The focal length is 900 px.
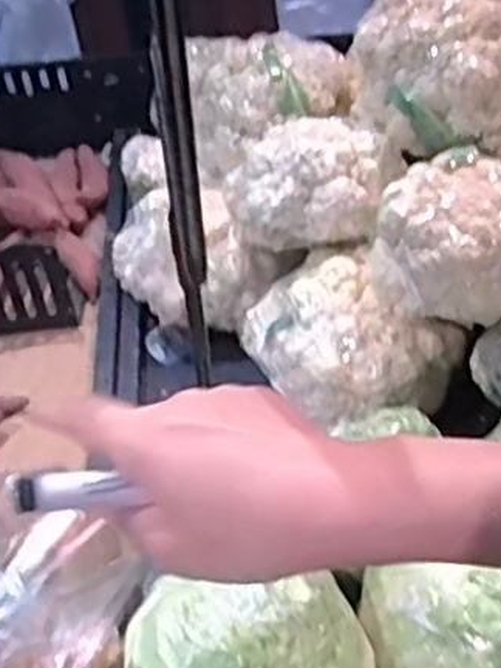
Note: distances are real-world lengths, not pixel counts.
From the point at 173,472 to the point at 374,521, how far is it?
0.257 feet

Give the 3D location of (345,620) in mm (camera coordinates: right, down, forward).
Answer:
(65, 193, 601)

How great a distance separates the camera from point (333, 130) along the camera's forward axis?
0.91 metres

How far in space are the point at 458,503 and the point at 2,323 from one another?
84.1cm

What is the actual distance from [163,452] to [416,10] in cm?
65.3

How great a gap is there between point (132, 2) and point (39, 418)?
173.7cm

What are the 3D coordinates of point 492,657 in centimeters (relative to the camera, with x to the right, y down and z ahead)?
(16.1, 21.6, 58.0)

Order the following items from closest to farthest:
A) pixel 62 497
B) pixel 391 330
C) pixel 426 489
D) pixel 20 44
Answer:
pixel 426 489 < pixel 62 497 < pixel 391 330 < pixel 20 44

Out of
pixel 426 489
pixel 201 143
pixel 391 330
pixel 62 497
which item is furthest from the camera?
pixel 201 143

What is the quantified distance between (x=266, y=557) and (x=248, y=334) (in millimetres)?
595

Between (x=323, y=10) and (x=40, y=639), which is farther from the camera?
(x=323, y=10)

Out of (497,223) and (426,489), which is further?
(497,223)

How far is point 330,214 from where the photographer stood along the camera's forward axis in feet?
2.88

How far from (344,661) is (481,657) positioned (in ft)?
0.31

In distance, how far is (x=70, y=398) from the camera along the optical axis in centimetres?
101.7

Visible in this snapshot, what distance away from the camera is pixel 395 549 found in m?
0.32

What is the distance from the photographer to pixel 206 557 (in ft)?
1.11

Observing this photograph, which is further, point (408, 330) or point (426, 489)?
point (408, 330)

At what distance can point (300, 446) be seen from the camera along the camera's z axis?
0.34m

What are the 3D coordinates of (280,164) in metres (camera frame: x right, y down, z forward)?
(0.032, -0.168, 0.893)

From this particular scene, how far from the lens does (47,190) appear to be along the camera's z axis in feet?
4.11

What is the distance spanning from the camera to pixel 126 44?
2.45 meters

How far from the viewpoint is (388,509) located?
32.3 cm
